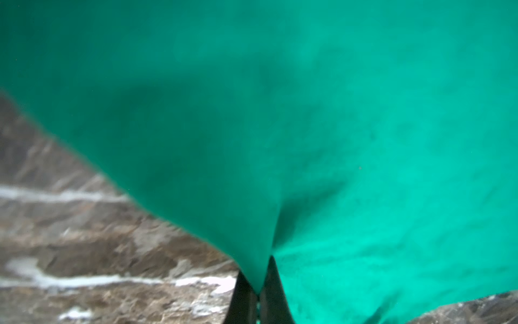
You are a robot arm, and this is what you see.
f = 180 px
Measured in the wrist cam image, the cloth located at (308, 128)'s vertical distance from the end effector's aim line is 2.6 inches up.
The lateral shift required before the jaws line up with the cloth located at (308, 128) is 0.8 inches to the right.
